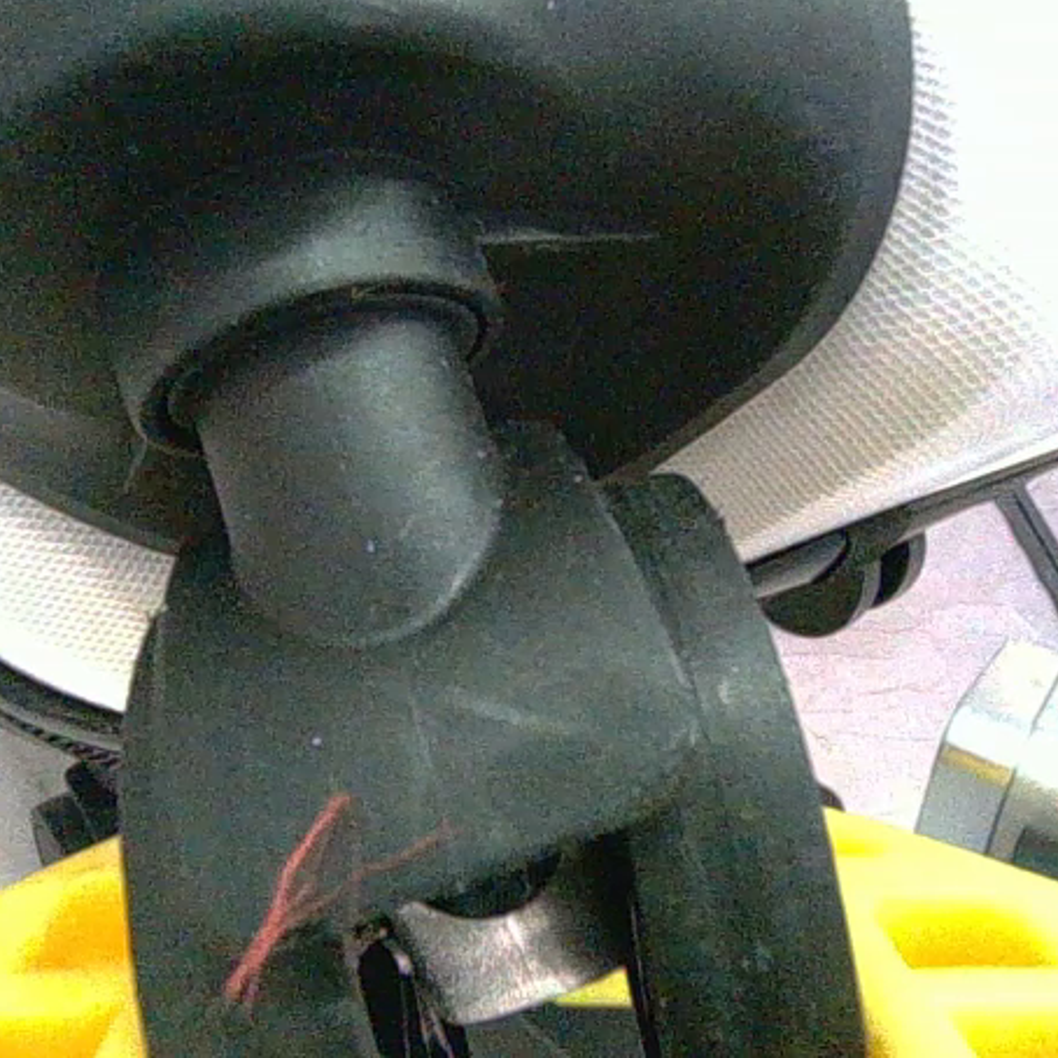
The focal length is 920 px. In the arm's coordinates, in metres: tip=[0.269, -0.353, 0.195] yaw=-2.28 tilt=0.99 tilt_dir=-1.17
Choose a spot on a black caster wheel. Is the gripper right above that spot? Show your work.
Black caster wheel: pixel (432, 732)
Going straight down, the gripper lands at: (152, 868)
Gap right in the image: about -0.033 m (measured in the arm's xy plane; from this camera angle, the point appears right of the landing spot)
Gap up in the image: about 0.005 m
Image right, in the arm's axes = (cos(yaw), sin(yaw)) = (cos(-2.28), sin(-2.28)) = (-0.651, -0.759)
Image up, in the arm's axes = (-sin(yaw), cos(yaw)) = (0.759, -0.651)
Move = gap right * image right + gap up * image up = -0.033 * (-0.651, -0.759) + 0.005 * (0.759, -0.651) = (0.025, 0.022) m
Target = tip + move = (0.269, -0.353) + (0.025, 0.022) = (0.294, -0.331) m
Length of the move = sqrt(0.025^2 + 0.022^2) = 0.033 m
Lined up (within 0.02 m)? 0.033 >= 0.02, so no
